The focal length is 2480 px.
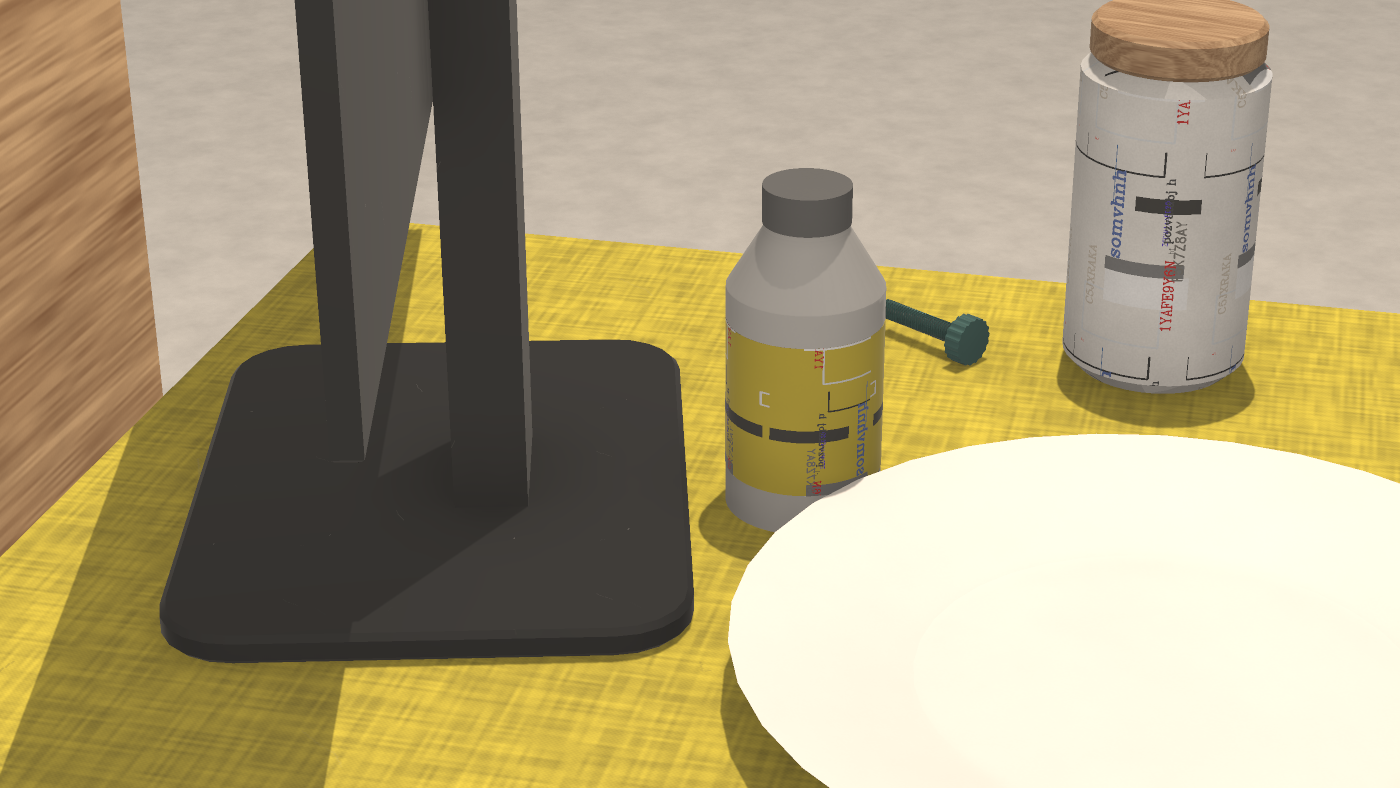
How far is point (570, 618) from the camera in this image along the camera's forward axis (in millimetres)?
777

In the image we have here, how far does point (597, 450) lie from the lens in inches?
34.67

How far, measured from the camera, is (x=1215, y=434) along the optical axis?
2.994 feet

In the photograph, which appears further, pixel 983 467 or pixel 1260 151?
pixel 1260 151

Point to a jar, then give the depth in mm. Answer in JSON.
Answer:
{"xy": [1166, 192], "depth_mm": 902}

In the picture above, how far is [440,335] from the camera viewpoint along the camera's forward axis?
0.99m

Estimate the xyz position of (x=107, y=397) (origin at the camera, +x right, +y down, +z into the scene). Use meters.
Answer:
(-0.270, 0.002, 1.132)

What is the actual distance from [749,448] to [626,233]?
2426mm

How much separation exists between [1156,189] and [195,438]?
363mm

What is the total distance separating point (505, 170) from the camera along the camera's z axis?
2.593 feet

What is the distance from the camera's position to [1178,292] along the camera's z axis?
91.9 cm

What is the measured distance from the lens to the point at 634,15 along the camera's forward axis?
411.6 centimetres

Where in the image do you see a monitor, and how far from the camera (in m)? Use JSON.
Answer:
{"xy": [413, 520], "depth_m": 0.834}

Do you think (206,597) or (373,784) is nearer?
(373,784)

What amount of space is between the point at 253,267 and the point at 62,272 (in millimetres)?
2099

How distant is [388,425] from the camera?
0.90m

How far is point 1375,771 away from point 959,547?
16.3cm

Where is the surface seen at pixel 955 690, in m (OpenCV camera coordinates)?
(0.077, 0.089, 0.750)

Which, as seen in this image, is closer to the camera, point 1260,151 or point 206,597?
point 206,597
